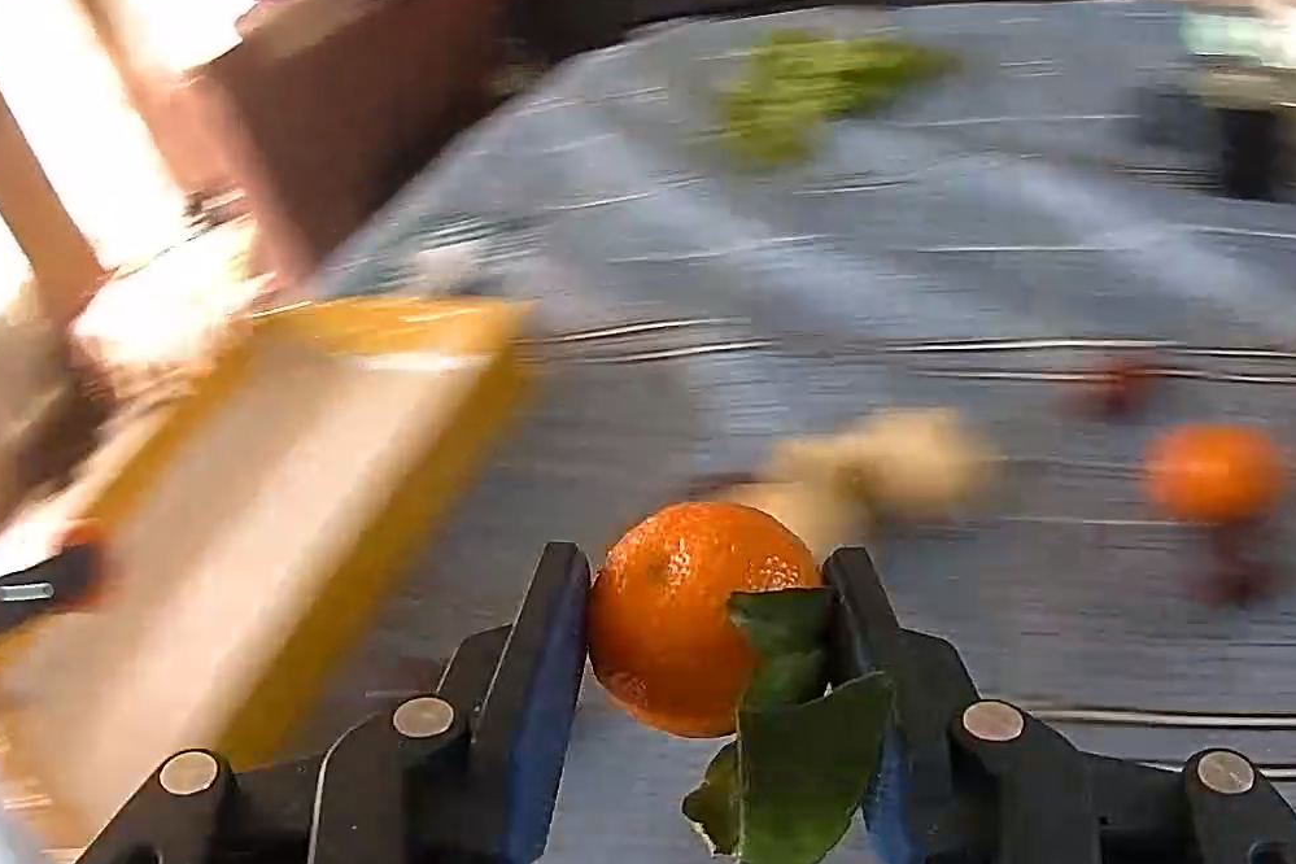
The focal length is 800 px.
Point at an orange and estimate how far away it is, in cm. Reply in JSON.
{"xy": [670, 655], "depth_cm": 9.9}
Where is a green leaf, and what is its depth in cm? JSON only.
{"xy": [807, 760], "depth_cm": 8.0}
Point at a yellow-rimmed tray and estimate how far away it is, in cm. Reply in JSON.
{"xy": [288, 492], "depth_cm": 38.6}
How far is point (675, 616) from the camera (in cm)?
10.0
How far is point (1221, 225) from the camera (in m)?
0.302
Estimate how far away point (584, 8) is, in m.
1.678
